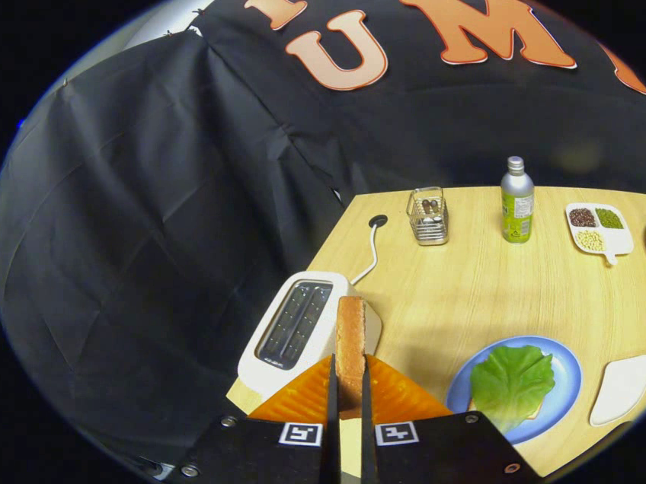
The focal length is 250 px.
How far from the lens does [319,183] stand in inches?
41.31

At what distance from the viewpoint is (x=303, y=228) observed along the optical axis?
1.068 meters

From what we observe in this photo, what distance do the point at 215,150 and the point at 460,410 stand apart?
1.055 meters

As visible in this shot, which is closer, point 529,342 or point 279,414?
point 279,414

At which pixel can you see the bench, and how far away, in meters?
(465, 292), 0.390 meters

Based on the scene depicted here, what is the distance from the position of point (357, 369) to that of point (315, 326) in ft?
0.629

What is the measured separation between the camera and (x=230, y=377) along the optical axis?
0.758 m

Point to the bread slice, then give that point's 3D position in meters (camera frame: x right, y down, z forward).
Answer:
[351,339], at (0.015, 0.061, 0.128)

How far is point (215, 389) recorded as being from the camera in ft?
2.307

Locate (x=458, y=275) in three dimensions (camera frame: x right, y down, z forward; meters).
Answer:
(0.259, 0.072, 0.424)

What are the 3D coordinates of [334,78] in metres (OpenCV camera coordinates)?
(0.015, -0.606, 0.636)

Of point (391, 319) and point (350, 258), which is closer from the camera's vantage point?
point (391, 319)

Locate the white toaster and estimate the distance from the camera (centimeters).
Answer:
(296, 330), 30.6 centimeters

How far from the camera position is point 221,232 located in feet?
2.750

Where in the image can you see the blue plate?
(568, 375)

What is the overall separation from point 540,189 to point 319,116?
0.783 meters

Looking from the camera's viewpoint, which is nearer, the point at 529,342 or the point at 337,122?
the point at 529,342

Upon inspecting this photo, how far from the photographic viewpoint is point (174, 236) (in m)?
0.716

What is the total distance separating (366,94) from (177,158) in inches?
25.85

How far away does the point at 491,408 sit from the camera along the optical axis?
0.645 feet

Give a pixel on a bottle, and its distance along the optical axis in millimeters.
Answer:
(516,202), 326 millimeters

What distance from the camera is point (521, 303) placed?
30.8 cm

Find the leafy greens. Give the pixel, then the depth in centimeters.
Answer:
(510, 383), 20.7 centimeters
